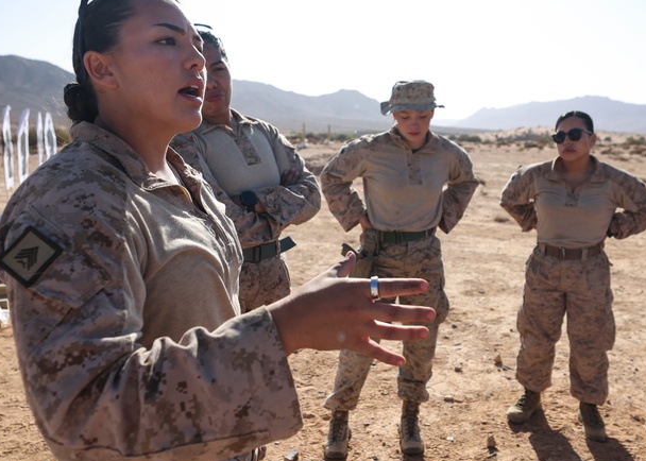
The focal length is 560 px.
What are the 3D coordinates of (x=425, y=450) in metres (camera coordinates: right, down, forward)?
(0.73, 1.55, 3.87)

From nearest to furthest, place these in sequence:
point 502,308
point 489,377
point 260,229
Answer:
1. point 260,229
2. point 489,377
3. point 502,308

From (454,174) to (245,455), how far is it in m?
3.18

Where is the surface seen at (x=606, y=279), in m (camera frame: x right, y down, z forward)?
(2.08, 0.36, 3.92)

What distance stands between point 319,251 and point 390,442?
18.1 feet

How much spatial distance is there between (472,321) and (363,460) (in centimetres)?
281

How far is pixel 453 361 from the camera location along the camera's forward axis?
519cm

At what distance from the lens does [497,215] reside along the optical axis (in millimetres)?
12302

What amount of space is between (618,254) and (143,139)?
9.16 m

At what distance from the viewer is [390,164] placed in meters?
4.03

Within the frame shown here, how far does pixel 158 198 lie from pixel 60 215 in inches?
11.8

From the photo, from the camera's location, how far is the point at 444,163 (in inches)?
161

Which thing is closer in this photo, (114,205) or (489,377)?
(114,205)

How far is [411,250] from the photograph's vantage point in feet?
13.1

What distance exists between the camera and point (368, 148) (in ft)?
13.6

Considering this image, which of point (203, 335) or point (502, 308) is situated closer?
point (203, 335)

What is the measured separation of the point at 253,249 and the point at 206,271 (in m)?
2.08

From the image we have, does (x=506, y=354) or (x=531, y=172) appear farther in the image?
(x=506, y=354)

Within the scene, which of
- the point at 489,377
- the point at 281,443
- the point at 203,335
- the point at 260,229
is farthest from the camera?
the point at 489,377

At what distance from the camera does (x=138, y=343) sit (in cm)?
118

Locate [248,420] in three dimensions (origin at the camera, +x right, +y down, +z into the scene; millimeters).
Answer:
(-138, 356, 1062)

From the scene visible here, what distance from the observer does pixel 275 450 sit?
13.0ft

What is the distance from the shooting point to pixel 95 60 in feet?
4.58
